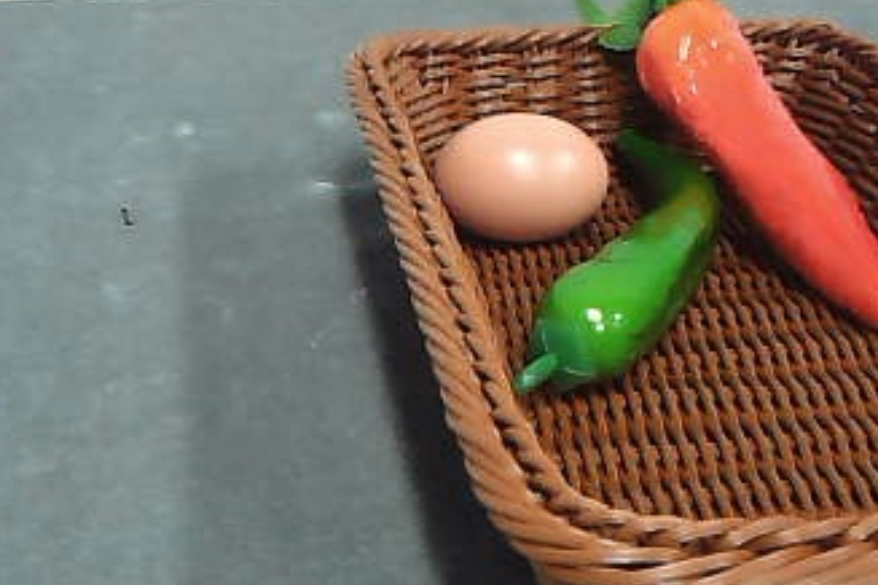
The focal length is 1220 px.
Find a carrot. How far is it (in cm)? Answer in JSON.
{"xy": [763, 143], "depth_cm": 40.5}
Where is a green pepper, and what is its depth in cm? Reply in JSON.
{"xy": [629, 285], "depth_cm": 34.6}
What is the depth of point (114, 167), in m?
0.51
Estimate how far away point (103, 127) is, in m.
0.55
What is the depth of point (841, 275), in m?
0.38
